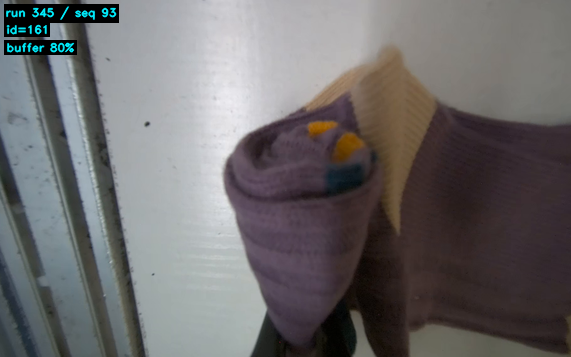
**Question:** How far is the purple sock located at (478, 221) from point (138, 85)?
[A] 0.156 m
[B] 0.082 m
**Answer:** [A]

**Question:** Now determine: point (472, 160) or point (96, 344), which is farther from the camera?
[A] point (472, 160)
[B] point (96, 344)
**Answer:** [B]

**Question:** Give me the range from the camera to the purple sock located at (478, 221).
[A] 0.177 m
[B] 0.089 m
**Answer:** [B]

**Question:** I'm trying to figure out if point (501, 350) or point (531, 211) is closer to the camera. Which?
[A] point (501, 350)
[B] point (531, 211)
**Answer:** [B]

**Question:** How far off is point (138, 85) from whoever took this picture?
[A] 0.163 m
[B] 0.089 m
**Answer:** [B]

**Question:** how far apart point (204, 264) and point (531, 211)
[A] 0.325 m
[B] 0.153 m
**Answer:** [B]

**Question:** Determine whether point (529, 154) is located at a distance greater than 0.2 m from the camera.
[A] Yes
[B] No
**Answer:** [B]

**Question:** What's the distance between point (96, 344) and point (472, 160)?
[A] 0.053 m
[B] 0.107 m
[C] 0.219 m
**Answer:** [C]

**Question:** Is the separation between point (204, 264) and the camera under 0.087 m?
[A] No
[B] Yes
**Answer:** [A]

